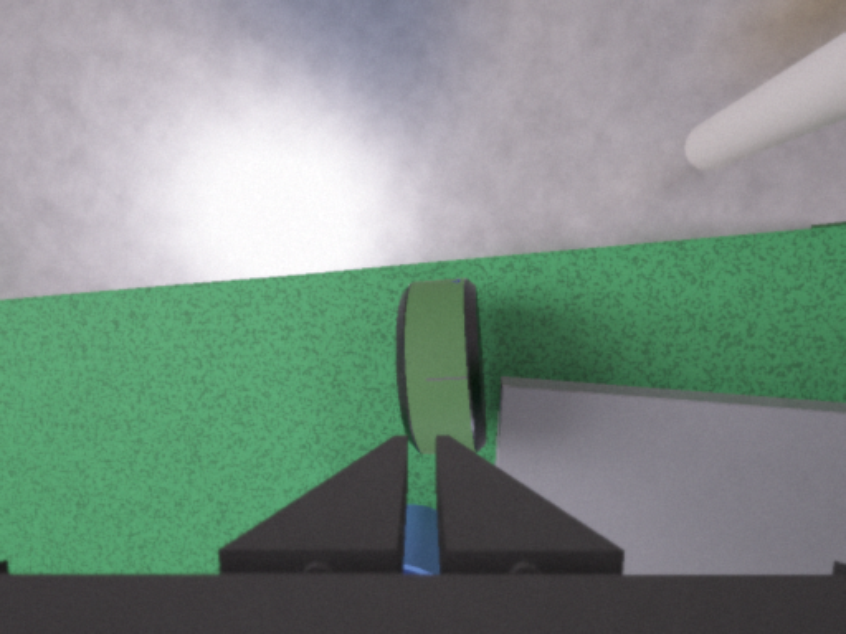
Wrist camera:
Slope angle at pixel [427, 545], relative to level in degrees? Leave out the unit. 89
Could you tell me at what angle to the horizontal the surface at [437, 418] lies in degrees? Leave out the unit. 19
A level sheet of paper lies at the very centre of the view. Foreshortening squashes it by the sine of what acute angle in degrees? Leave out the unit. 79
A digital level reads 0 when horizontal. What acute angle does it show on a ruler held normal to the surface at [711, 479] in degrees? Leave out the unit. 90
